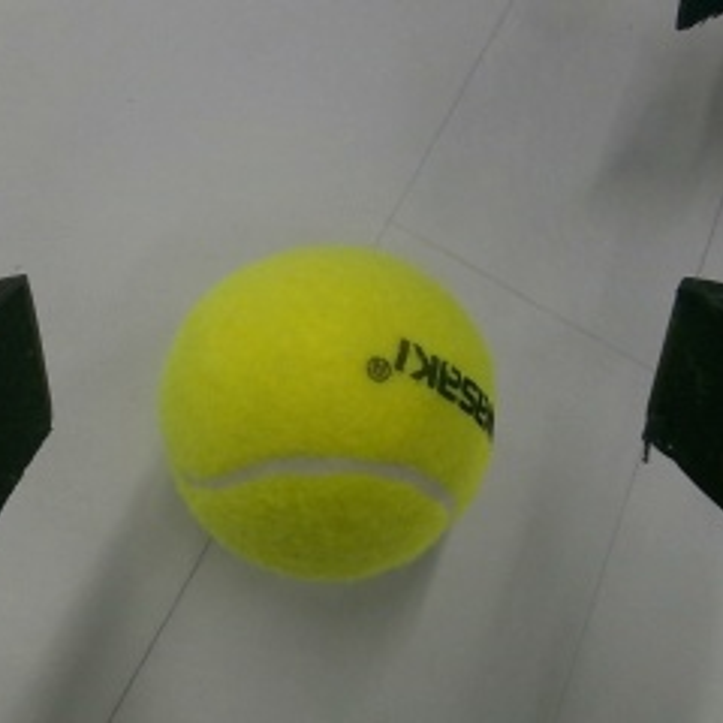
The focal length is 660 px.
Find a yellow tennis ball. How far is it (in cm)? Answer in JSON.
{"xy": [326, 384], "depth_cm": 10.2}
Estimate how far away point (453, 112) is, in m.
0.211
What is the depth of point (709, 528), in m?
0.178
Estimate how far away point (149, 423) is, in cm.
16.0
